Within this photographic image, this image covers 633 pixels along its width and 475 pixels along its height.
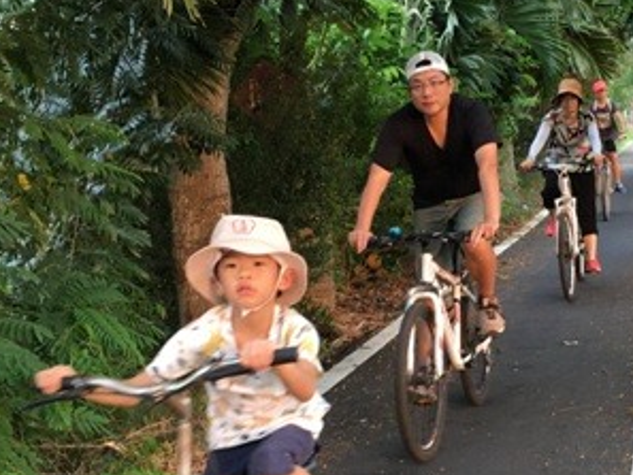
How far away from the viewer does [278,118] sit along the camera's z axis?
9140 millimetres

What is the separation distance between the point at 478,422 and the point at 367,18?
284cm

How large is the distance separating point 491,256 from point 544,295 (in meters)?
4.41

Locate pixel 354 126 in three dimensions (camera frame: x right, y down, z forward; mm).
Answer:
(358, -993, 10792)

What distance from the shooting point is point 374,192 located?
602 cm

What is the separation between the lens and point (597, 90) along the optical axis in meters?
14.3

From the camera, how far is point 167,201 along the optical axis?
8.20 meters

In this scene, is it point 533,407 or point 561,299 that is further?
point 561,299

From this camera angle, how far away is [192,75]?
22.0 ft

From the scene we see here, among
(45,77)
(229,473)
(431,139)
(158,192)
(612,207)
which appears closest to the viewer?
(229,473)

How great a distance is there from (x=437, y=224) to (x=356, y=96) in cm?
435

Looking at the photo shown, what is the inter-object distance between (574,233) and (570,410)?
3.79 meters

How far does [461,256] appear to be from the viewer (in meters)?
6.68

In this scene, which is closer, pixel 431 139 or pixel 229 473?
pixel 229 473

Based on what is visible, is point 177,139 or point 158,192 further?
point 158,192

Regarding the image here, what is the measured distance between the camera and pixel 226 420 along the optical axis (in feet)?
11.0

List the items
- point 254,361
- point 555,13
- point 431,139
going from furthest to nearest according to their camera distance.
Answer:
1. point 555,13
2. point 431,139
3. point 254,361

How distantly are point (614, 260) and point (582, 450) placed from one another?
718 cm

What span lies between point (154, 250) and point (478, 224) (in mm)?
2602

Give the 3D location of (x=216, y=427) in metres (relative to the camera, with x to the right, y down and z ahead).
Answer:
(-0.28, 0.54, 3.37)

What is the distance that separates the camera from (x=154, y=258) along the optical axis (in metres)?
8.15

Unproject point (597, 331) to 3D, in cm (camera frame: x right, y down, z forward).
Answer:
(217, 72, 894)

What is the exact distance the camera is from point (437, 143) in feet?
20.8
